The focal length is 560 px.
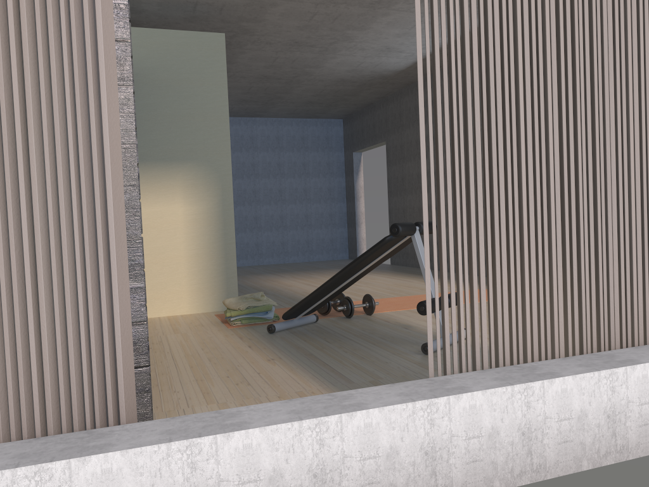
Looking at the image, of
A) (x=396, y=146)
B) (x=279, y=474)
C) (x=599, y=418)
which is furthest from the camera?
(x=396, y=146)

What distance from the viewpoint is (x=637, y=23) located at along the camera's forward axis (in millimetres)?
2112

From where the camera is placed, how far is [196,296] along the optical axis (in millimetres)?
5055

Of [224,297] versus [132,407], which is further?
[224,297]

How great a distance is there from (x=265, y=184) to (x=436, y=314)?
29.5ft

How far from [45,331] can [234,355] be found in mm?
1973

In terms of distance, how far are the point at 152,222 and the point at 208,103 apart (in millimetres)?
1175

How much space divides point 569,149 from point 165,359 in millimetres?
2473

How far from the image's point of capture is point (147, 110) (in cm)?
488

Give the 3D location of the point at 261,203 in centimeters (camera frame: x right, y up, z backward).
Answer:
(-119, 75, -1060)

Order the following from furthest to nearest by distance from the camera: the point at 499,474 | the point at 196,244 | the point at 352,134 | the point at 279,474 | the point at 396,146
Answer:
the point at 352,134, the point at 396,146, the point at 196,244, the point at 499,474, the point at 279,474

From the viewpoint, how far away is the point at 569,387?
176 centimetres

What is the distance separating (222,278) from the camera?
513 cm

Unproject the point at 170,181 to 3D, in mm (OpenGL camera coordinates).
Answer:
(-1362, 551, -4959)

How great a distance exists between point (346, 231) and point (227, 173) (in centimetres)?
621

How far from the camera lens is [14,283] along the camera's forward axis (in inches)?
56.2

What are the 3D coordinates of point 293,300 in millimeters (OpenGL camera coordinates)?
(-312, -570, -5587)

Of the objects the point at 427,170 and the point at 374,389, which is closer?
the point at 374,389

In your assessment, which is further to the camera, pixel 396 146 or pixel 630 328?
pixel 396 146

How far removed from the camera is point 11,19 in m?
1.41

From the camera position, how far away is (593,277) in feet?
6.72

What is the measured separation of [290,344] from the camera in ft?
11.9

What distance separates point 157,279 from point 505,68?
379 cm
